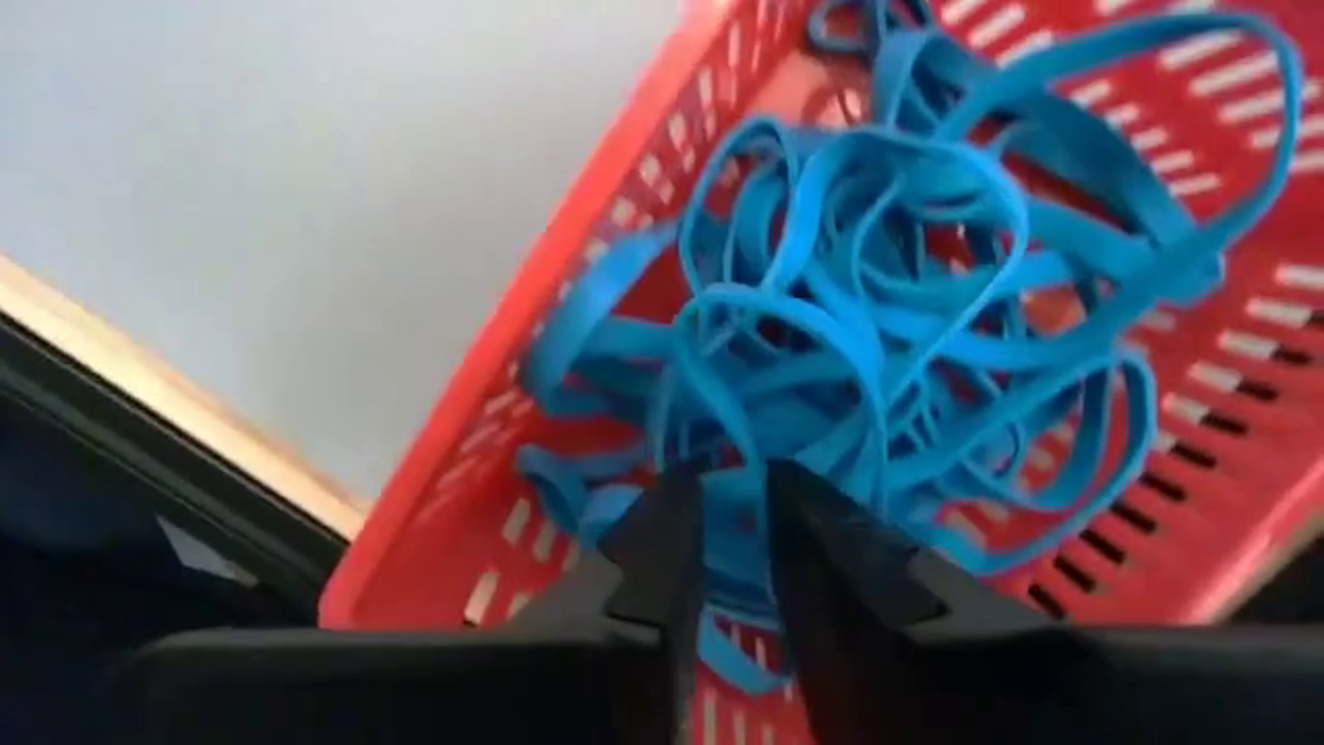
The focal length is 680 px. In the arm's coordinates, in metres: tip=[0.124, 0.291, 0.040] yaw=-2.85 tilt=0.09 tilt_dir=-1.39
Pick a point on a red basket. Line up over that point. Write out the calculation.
Red basket: at (476, 518)
Spot straight below the gripper: (733, 467)
Offset right in the picture ≈ -0.048 m
Offset up in the picture ≈ -0.014 m
Picture right, in the arm's axes = (cos(yaw), sin(yaw)) = (cos(-2.85), sin(-2.85)) = (-0.958, -0.287)
Picture up, in the arm's axes = (-sin(yaw), cos(yaw)) = (0.287, -0.958)
Move = offset right · picture right + offset up · picture up = -0.048 · (-0.958, -0.287) + (-0.014) · (0.287, -0.958) = (0.042, 0.027) m
New position = tip + move = (0.124, 0.291) + (0.042, 0.027) = (0.166, 0.318) m
Length of the move = √(0.042² + 0.027²) = 0.050 m
Lined up before the move (within 0.02 m)? 0.050 ≥ 0.02, so no
